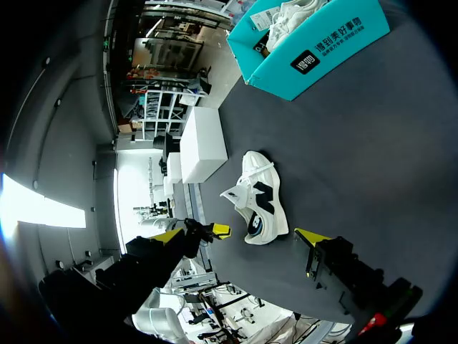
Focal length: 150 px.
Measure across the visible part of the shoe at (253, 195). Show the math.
Physical size ≈ 21.8 cm
Endpoints: (242, 171), (274, 238)
Size in the image = sqrt((274 - 242)^2 + (238 - 171)^2) = 74 px
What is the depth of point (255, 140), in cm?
51.4
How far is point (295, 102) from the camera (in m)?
0.356
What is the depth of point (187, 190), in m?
1.456
